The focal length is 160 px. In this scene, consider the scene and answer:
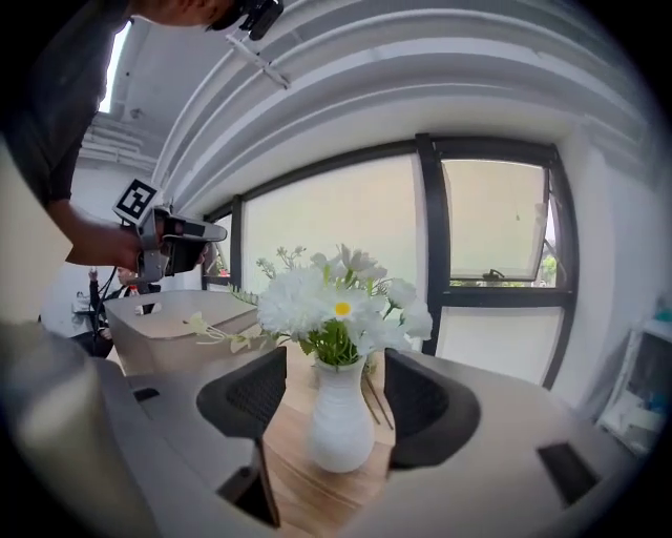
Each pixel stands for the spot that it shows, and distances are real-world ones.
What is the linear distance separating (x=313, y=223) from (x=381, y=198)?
1.600 ft

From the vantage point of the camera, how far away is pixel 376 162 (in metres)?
0.880

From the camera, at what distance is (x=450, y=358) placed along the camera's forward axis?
2.339 ft

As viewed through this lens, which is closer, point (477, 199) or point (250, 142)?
point (477, 199)

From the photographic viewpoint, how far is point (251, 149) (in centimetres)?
90.8

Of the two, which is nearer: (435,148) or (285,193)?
(435,148)

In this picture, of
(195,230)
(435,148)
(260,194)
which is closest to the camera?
(195,230)

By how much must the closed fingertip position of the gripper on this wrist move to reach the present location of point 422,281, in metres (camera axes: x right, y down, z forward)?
(0.478, 0.002, 0.694)

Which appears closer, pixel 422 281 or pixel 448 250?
pixel 448 250

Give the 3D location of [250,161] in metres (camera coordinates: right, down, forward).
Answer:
(-0.588, -0.755, 0.887)

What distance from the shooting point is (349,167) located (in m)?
0.958

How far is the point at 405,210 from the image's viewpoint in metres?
0.827

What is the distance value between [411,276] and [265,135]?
1322 millimetres

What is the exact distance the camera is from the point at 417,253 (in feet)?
2.663

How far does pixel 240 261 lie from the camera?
56.52 inches

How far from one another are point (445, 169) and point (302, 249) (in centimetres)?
103.8

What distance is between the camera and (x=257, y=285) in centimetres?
135.6

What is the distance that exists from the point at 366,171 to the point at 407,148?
0.940 feet

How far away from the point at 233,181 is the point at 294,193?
55.8cm

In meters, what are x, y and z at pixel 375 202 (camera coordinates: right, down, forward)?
(0.237, -0.415, 0.899)

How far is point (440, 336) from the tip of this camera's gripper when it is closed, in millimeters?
898

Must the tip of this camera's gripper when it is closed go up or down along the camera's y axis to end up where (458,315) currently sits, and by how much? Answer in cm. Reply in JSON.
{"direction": "down", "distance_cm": 18.4}

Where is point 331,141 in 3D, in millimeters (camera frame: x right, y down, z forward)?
(-28, -753, 772)

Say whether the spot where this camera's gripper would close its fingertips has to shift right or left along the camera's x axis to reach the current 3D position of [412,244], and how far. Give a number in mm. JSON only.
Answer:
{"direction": "right", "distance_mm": 427}

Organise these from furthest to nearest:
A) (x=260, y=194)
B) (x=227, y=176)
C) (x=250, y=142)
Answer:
(x=260, y=194)
(x=227, y=176)
(x=250, y=142)

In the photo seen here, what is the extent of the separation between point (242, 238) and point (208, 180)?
731 mm

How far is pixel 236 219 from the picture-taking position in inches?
54.53
